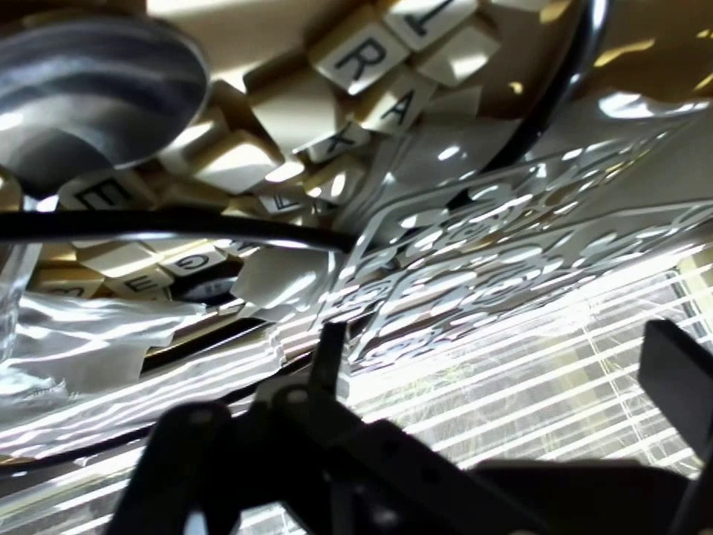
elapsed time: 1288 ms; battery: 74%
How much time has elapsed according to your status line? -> 1288 ms
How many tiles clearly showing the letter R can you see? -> There is one tile clearly showing the letter R.
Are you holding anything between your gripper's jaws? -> No, nothing appears to be held between your jaws.
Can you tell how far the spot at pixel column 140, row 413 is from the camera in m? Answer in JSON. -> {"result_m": 0.364}
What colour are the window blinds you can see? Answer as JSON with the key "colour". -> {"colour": "white"}
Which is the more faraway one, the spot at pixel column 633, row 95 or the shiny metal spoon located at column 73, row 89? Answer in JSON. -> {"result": "spot at pixel column 633, row 95"}
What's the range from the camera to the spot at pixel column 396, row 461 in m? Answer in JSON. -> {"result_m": 0.087}
